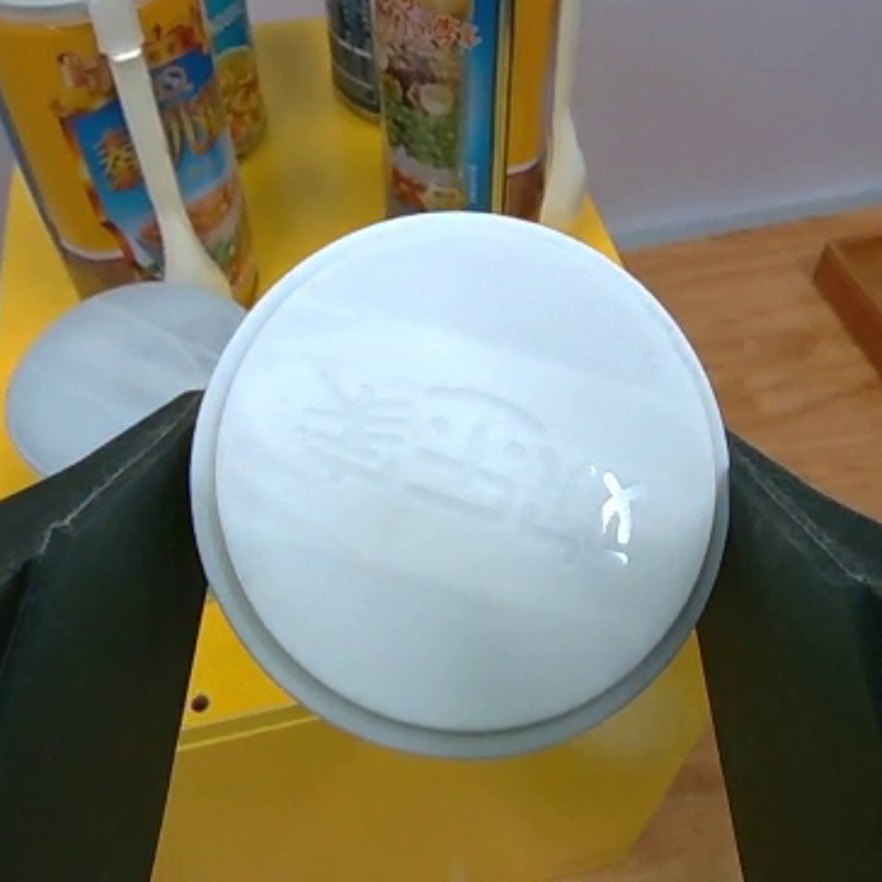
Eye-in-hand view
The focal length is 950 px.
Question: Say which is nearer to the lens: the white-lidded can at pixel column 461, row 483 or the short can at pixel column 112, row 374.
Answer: The white-lidded can is nearer the lens.

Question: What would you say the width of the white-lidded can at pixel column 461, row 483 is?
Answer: Somewhere near 6.3 centimeters.

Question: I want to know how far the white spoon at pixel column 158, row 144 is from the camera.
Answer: Roughly 27.5 centimeters from the viewpoint.

